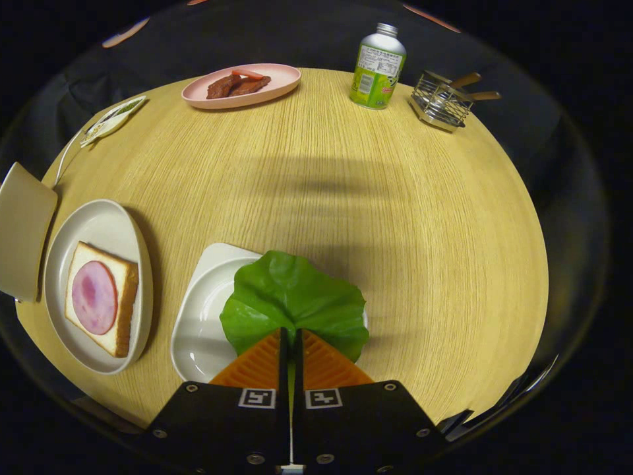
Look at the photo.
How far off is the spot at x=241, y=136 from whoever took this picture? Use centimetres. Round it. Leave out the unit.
23

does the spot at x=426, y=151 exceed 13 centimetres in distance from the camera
yes

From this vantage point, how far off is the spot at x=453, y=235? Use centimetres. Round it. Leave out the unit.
20

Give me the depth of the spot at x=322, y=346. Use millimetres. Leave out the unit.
113

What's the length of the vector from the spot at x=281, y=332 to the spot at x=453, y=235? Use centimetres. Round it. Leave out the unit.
20

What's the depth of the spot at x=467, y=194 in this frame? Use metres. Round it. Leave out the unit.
0.22

